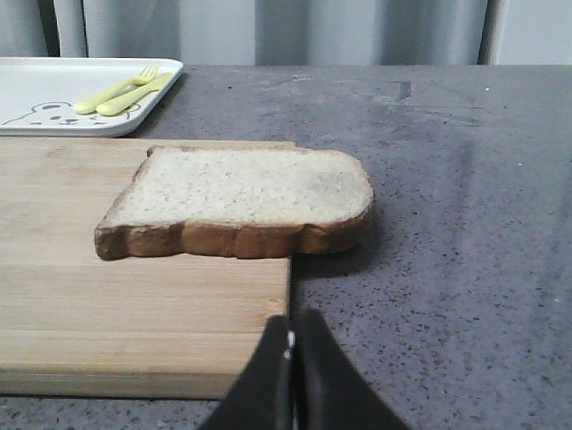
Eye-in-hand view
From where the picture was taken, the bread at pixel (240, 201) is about 11.0 inches away.
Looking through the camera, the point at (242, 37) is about 28.1 inches away.
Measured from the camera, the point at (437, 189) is 14.4 inches away.
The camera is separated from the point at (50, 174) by 13.7 inches.
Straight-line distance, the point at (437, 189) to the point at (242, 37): 17.5 inches.
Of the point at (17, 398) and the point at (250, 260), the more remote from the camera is the point at (250, 260).
